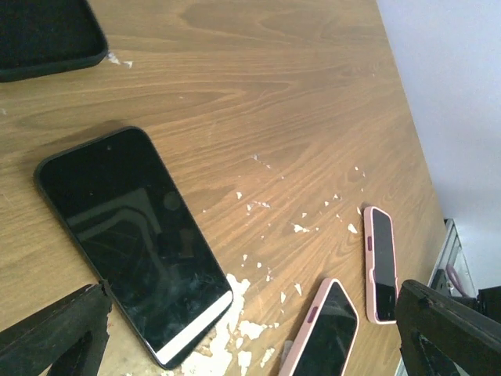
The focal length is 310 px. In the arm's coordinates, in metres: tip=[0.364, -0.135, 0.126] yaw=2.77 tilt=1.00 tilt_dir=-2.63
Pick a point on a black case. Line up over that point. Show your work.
Black case: at (49, 37)
Where the gripper would land: (112, 290)
Offset right in the picture: about -0.050 m
Offset up in the picture: about 0.140 m
Picture right, in the arm's axes = (cos(yaw), sin(yaw)) = (cos(2.77), sin(2.77)) = (-0.932, 0.363)
Picture up, in the arm's axes = (-sin(yaw), cos(yaw)) = (-0.363, -0.932)
Move = offset right * picture right + offset up * picture up = -0.050 * (-0.932, 0.363) + 0.140 * (-0.363, -0.932) = (-0.004, -0.149) m
New position = tip + move = (0.364, -0.135) + (-0.004, -0.149) = (0.360, -0.284) m
Distance to move = sqrt((-0.004)^2 + (-0.149)^2) = 0.149 m
Lined up already (within 0.02 m)? 0.149 >= 0.02, so no
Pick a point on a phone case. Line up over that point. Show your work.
Phone case: at (368, 211)
Where the gripper would land: (112, 290)
Offset right in the picture: about 0.331 m
Offset up in the picture: about 0.087 m
Picture right, in the arm's axes = (cos(yaw), sin(yaw)) = (cos(2.77), sin(2.77)) = (-0.932, 0.363)
Picture up, in the arm's axes = (-sin(yaw), cos(yaw)) = (-0.363, -0.932)
Move = offset right * picture right + offset up * picture up = 0.331 * (-0.932, 0.363) + 0.087 * (-0.363, -0.932) = (-0.340, 0.039) m
New position = tip + move = (0.364, -0.135) + (-0.340, 0.039) = (0.024, -0.096) m
Distance to move = sqrt((-0.340)^2 + 0.039^2) = 0.342 m
Lined up already (within 0.02 m)? 0.342 >= 0.02, so no
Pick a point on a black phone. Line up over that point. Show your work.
Black phone: at (381, 280)
Where the gripper would land: (112, 290)
Offset right in the picture: about 0.342 m
Offset up in the picture: about -0.002 m
Picture right, in the arm's axes = (cos(yaw), sin(yaw)) = (cos(2.77), sin(2.77)) = (-0.932, 0.363)
Picture up, in the arm's axes = (-sin(yaw), cos(yaw)) = (-0.363, -0.932)
Move = offset right * picture right + offset up * picture up = 0.342 * (-0.932, 0.363) + (-0.002) * (-0.363, -0.932) = (-0.318, 0.126) m
New position = tip + move = (0.364, -0.135) + (-0.318, 0.126) = (0.046, -0.009) m
Distance to move = sqrt((-0.318)^2 + 0.126^2) = 0.342 m
Lined up already (within 0.02 m)? 0.342 >= 0.02, so no
